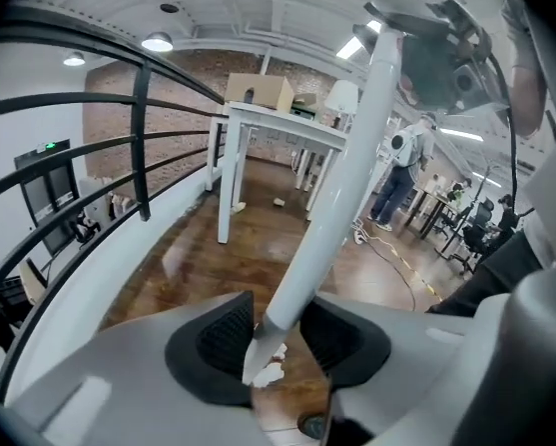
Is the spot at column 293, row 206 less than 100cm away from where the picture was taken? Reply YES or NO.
NO.
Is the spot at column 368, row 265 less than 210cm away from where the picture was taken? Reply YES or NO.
YES.
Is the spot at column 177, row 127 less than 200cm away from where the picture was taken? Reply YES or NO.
NO.
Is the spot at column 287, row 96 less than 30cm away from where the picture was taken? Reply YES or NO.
NO.
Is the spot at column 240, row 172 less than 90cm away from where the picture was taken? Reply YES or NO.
NO.
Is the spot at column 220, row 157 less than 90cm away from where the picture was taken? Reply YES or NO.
NO.
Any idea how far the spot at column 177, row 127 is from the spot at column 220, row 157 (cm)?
203.0cm.
